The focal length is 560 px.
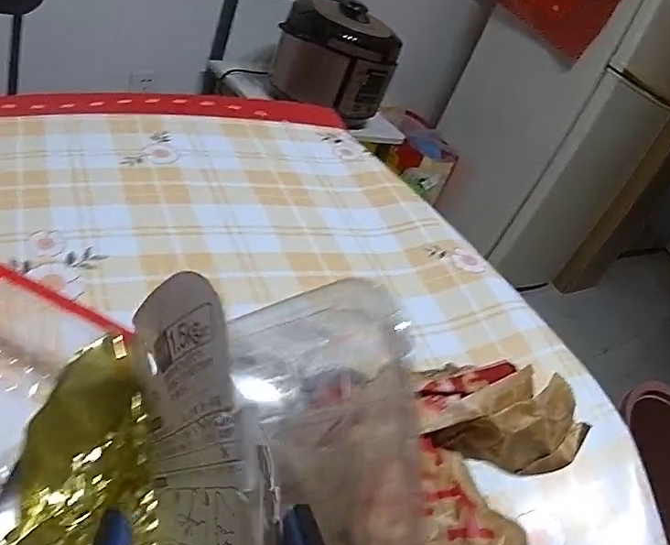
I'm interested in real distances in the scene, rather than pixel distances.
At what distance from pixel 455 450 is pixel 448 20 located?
1826 millimetres

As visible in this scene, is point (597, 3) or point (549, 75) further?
point (549, 75)

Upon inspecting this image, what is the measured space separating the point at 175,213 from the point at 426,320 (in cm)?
19.8

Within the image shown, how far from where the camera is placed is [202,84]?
147.5 centimetres

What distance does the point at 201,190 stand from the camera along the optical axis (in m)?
0.431

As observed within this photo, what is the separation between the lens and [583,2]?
1337 mm

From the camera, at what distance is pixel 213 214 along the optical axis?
1.358 feet

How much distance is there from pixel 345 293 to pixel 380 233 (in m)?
0.291

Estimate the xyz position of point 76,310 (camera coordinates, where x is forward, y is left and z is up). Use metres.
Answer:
(0.246, 0.121, -0.015)

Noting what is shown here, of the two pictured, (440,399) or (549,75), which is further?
(549,75)

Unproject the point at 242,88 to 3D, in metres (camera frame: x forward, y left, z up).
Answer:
(1.311, 0.204, 0.452)

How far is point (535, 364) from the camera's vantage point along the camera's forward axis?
392mm

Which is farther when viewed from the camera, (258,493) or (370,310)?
(370,310)

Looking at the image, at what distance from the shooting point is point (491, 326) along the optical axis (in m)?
0.412

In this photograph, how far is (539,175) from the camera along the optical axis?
1582 millimetres

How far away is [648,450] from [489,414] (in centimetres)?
52.7

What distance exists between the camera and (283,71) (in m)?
1.263

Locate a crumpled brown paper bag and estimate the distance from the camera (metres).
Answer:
(470, 495), 0.199 metres

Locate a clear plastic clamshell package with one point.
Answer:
[259, 461]
